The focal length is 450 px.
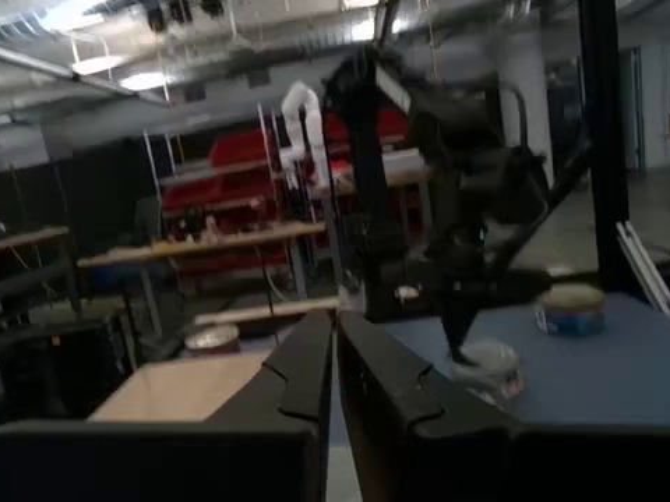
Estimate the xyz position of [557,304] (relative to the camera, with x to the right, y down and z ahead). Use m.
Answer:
(0.288, 0.070, 0.611)

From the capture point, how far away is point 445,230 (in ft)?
1.625

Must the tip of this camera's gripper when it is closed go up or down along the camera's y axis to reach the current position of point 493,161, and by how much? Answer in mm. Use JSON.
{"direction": "up", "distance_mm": 107}

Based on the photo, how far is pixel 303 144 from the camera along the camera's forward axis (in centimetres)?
281.1

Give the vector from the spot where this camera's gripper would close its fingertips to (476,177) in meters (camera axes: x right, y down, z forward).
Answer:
(0.139, -0.093, 0.354)

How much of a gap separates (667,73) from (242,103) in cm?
420.4

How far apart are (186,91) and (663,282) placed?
4.642 metres

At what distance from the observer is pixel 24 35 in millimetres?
3457

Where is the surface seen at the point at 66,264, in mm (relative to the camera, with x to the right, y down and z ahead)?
(-2107, 103, 3368)

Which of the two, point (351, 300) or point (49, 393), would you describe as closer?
point (351, 300)

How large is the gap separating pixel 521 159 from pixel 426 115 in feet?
0.401

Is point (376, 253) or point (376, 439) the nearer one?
point (376, 439)

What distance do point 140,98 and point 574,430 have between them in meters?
5.121

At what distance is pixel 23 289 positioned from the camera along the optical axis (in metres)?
3.258

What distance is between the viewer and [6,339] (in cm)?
212.6

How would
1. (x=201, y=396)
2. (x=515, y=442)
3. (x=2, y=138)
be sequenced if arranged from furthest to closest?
1. (x=2, y=138)
2. (x=201, y=396)
3. (x=515, y=442)

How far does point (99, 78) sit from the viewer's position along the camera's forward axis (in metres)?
4.236

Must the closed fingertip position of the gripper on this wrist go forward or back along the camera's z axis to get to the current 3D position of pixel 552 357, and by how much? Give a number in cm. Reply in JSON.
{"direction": "forward", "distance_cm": 44.6}

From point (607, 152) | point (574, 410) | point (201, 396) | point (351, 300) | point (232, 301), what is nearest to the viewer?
point (574, 410)

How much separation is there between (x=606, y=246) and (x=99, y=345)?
219.2cm

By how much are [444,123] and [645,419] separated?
33.3 centimetres

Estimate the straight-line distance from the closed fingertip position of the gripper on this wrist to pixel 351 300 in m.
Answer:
0.699

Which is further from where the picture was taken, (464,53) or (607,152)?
(464,53)

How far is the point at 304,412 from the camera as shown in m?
0.060

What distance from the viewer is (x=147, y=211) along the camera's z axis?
11.477 ft

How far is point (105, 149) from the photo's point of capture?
13.393 ft

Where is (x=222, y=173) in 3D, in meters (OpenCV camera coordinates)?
(-0.872, -0.597, 3.435)
